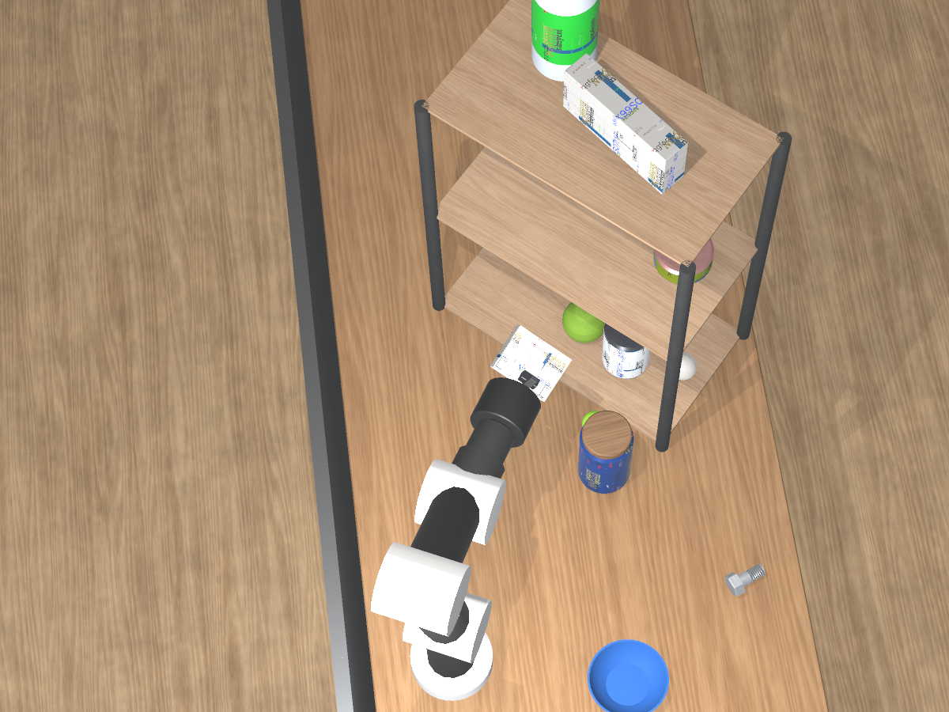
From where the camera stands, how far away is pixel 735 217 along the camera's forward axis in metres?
4.26

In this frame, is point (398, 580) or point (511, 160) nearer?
point (398, 580)

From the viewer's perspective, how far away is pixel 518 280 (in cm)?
341.7

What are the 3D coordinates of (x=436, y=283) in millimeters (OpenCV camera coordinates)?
(-58, -112, 3316)

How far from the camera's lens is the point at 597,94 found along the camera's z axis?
9.053ft

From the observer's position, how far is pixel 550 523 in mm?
3250

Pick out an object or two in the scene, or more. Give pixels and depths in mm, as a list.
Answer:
- jar [605, 452]: 3135 mm
- bolt [743, 579]: 3179 mm

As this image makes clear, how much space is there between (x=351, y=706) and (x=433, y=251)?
0.80 meters

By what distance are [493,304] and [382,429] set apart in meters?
0.27

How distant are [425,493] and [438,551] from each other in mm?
192

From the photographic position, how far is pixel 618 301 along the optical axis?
306.5 cm

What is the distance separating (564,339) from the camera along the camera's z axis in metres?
3.37

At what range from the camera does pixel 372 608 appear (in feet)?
8.71

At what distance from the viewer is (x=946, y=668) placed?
12.682 ft

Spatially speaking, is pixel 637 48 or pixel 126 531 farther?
pixel 126 531

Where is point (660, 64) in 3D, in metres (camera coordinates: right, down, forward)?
(0.311, -0.487, 3.585)

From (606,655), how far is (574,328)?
1.690 feet

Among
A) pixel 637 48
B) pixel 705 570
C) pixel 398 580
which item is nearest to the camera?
pixel 398 580
